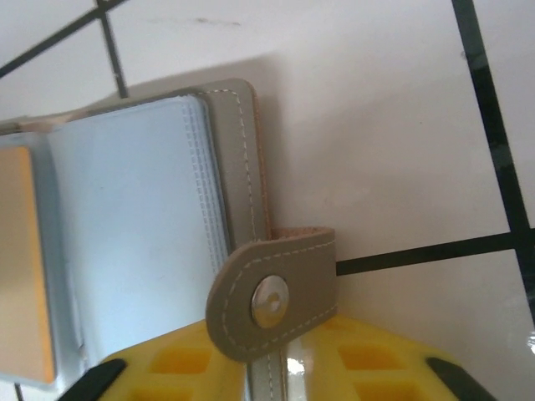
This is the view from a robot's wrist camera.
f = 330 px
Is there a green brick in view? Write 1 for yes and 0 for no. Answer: 0
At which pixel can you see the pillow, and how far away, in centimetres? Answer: I can't answer that: there isn't a pillow in the photo.
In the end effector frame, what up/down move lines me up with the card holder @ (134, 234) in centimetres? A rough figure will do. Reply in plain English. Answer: The up/down offset of the card holder @ (134, 234) from the tool axis, in the gripper frame, is 2 cm up.
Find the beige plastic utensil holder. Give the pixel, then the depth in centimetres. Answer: I'd need a view that shows the beige plastic utensil holder, and this one doesn't.
